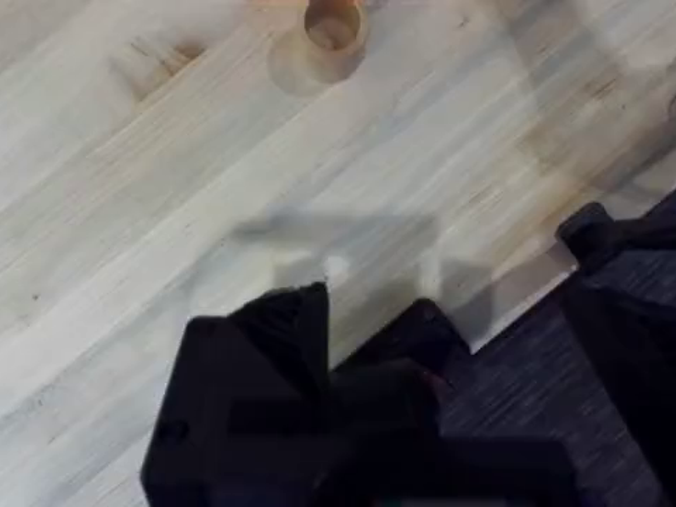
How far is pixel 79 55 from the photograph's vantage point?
437 millimetres

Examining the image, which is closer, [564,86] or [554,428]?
[564,86]

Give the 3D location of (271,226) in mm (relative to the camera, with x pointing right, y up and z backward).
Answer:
(-59, 24, -451)

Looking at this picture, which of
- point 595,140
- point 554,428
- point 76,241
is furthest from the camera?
point 554,428

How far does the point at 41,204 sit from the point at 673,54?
577 millimetres

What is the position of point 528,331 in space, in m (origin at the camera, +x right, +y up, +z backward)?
(0.481, -0.197, -1.301)

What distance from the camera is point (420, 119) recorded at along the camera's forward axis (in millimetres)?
458

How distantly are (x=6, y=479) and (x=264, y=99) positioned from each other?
1.310 ft

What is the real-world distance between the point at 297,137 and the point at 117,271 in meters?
0.195

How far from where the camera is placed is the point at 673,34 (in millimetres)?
471

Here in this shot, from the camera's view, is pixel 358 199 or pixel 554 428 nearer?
pixel 358 199

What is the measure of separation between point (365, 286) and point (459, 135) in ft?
0.520

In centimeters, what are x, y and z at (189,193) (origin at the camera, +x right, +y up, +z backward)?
(-12.9, 5.2, -44.5)

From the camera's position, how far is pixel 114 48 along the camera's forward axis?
43.9cm

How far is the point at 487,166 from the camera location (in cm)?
46.3

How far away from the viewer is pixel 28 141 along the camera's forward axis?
43.5 cm

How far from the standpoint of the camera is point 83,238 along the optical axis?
440mm

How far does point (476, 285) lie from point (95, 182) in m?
0.347

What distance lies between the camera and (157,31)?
0.441m

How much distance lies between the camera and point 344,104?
453 mm

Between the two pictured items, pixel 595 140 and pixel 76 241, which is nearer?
pixel 76 241

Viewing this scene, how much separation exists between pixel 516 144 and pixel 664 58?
157 millimetres

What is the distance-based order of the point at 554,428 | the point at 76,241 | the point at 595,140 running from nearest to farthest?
the point at 76,241, the point at 595,140, the point at 554,428
